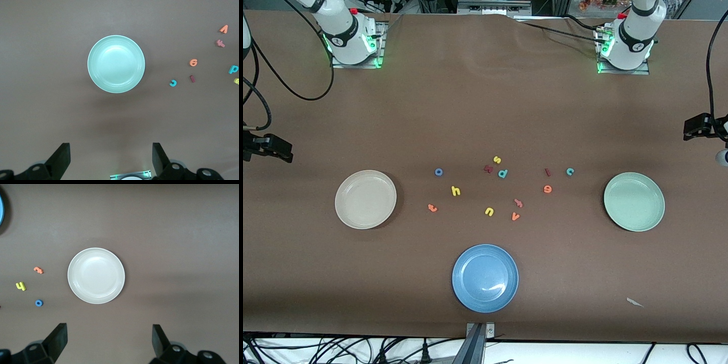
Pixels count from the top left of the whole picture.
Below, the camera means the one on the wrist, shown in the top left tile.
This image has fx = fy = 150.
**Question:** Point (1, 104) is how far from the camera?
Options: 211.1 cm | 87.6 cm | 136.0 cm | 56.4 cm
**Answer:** 56.4 cm

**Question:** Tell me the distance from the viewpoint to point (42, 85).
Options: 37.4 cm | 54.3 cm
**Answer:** 54.3 cm

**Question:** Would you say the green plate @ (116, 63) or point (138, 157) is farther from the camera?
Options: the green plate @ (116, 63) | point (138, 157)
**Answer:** point (138, 157)

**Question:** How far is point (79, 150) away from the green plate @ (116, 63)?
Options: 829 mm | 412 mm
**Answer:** 412 mm

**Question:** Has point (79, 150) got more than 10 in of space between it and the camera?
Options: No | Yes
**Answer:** Yes

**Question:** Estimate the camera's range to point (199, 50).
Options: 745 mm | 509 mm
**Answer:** 509 mm

